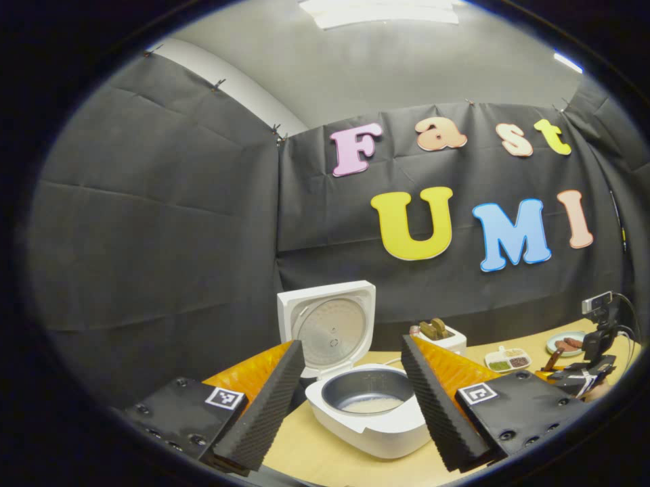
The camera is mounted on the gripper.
How far apart, point to point, are the rice cooker @ (366, 406) and pixel (303, 89)? Reply in plain English.

About 3.246 m, straight-line.

How far apart, point to point, are pixel (354, 111) and pixel (200, 283)? Reply in plain English.

About 2.946 m, straight-line.

How far apart, point to point, are pixel (319, 258) and pixel (289, 105)? Reply in plain English.

About 2.730 m, straight-line.

How far apart, point to point, are pixel (355, 375) and pixel (207, 246)? Reply in plain English.

About 0.713 m, straight-line.

